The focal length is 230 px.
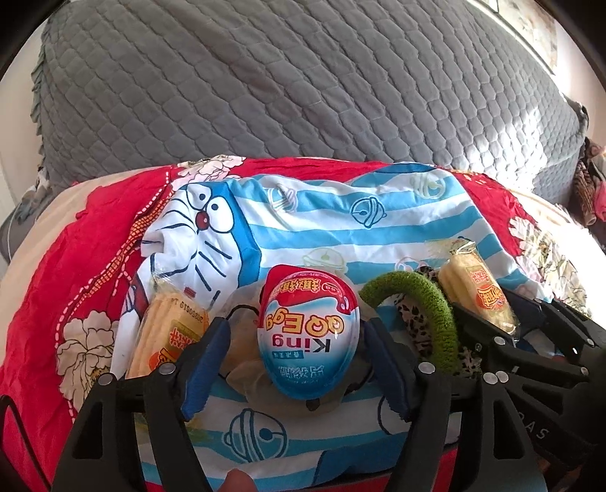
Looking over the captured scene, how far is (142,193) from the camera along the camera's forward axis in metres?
0.255

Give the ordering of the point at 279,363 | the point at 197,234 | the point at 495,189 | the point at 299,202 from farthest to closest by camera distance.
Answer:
the point at 495,189 > the point at 299,202 > the point at 197,234 > the point at 279,363

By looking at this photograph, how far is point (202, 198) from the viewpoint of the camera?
19.6cm

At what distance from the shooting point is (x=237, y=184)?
0.208m

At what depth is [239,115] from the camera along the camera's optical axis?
35.0cm

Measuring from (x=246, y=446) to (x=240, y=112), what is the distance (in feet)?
1.465

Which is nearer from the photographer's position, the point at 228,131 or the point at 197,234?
the point at 197,234

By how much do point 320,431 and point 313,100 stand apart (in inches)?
17.63

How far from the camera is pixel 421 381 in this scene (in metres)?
0.067

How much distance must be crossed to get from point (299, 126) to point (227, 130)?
13.0 cm

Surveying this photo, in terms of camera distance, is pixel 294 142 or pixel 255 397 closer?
pixel 255 397

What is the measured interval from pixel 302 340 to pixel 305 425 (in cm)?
6.4

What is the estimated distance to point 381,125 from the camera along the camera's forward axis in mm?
383

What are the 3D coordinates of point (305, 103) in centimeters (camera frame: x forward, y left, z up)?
(34.6, -1.0, 27.5)

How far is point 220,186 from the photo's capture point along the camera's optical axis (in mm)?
205

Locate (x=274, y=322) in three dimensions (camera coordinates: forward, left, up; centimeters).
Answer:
(10.3, 1.2, -2.9)

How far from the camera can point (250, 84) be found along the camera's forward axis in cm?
31.5

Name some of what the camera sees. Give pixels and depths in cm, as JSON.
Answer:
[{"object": "striped cartoon cloth", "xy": [322, 235], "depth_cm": 22.0}, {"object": "egg", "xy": [309, 333], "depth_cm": 9.5}]
